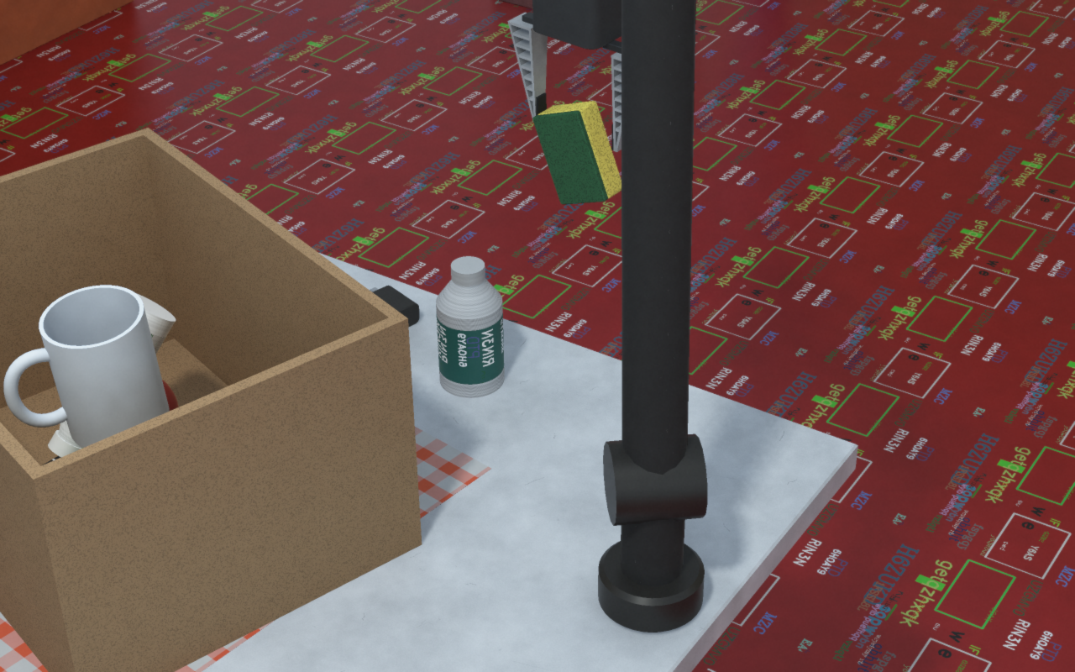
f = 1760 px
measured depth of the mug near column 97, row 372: 1.24 m
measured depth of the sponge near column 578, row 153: 1.57 m
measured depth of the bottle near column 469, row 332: 1.56 m
